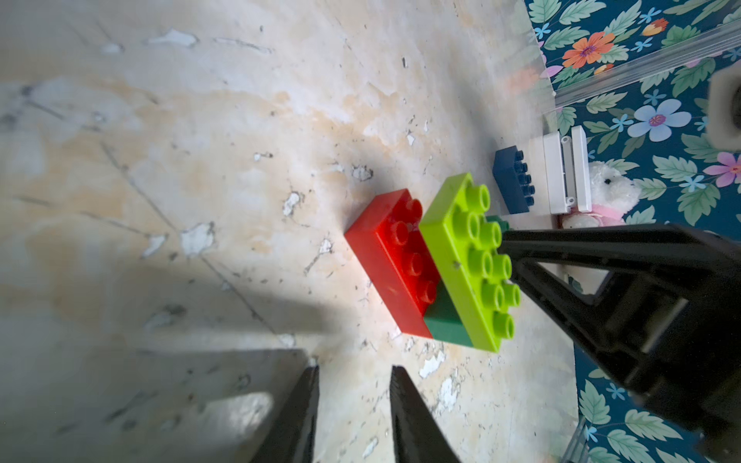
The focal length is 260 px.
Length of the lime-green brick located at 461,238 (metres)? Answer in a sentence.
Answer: The longest side of the lime-green brick located at 461,238 is approximately 0.064 metres.
